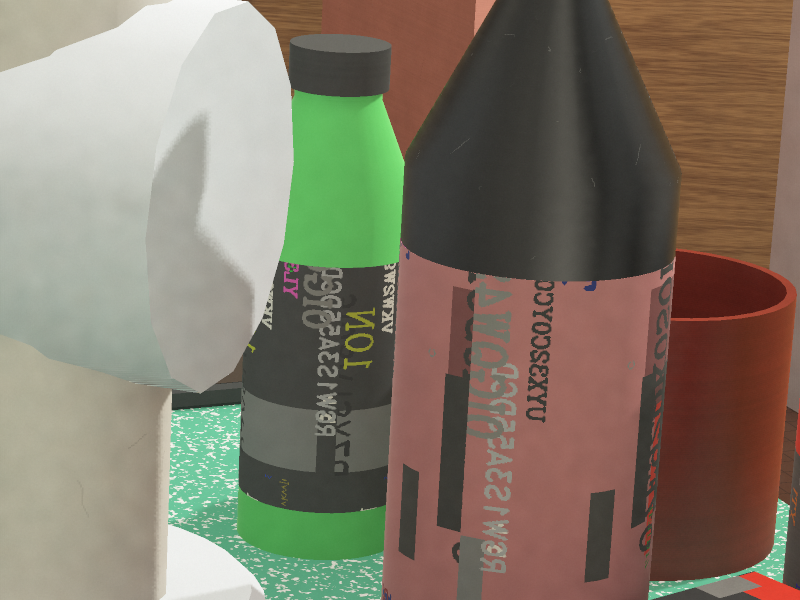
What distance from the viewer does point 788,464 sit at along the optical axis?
9.574 ft

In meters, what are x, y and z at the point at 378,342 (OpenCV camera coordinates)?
(-0.006, 0.013, 0.822)

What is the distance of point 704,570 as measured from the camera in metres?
0.836

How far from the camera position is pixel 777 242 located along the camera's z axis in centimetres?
310.0

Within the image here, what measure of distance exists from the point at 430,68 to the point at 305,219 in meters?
2.236

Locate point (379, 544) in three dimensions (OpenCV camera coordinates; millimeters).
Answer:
(-6, 74, 843)

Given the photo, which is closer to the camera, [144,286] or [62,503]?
[144,286]

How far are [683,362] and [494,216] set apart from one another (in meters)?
0.165

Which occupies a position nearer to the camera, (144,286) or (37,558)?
(144,286)

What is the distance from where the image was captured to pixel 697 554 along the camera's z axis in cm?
83.3

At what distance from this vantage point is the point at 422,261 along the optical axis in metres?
0.683

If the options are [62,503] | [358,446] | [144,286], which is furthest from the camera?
[358,446]

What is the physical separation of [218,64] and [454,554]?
0.137 meters

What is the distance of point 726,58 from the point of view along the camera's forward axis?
138.30 inches

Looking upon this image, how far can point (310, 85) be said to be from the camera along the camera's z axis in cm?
80.9

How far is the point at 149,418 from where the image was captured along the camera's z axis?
2.239 ft

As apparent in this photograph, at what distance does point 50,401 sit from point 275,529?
0.185 m

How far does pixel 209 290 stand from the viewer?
667 millimetres

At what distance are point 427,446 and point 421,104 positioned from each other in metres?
2.383

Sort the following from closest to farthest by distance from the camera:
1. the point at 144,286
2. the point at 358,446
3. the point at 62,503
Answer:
the point at 144,286
the point at 62,503
the point at 358,446

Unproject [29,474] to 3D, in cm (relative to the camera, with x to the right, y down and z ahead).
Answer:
(-8.9, 4.2, 66.6)

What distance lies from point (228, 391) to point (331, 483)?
151 mm
